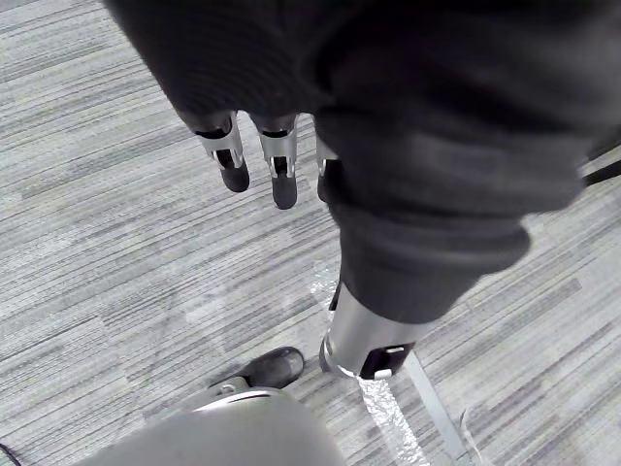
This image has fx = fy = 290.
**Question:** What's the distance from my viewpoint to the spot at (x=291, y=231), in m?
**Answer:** 0.615

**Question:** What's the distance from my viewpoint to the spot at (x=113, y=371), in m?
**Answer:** 0.524

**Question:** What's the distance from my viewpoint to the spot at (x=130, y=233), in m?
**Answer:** 0.566

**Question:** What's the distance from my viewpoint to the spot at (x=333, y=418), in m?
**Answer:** 0.564

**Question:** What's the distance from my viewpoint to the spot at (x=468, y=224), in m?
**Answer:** 0.061

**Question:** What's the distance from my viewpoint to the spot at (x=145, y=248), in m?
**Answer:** 0.566

